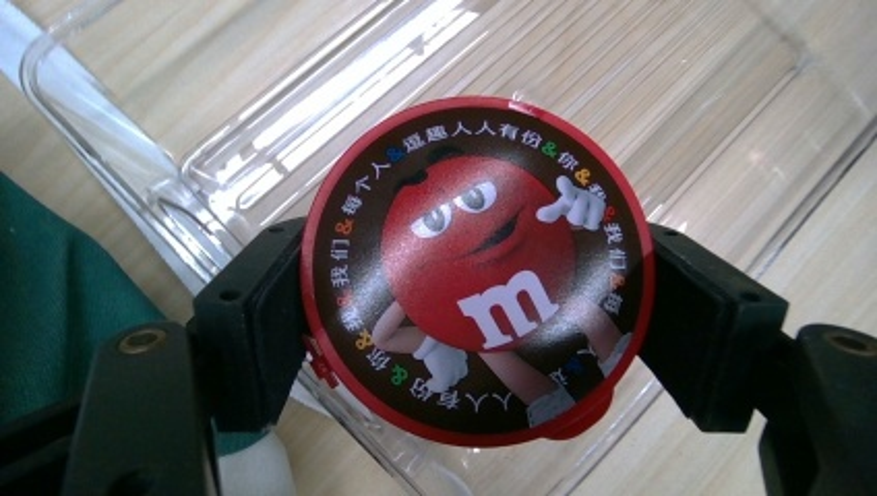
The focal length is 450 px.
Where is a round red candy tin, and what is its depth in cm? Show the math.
Position in the image: (478, 271)
Endpoints: (303, 271), (652, 271)
Apparent span = 652 - 303 = 349 px
Physical span: about 5.7 cm
Distance from the camera = focal length * physical span / apparent span = 450 * 5.7 / 349 = 7.3 cm
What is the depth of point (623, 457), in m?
0.185
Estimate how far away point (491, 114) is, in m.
0.073
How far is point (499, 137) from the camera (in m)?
0.072
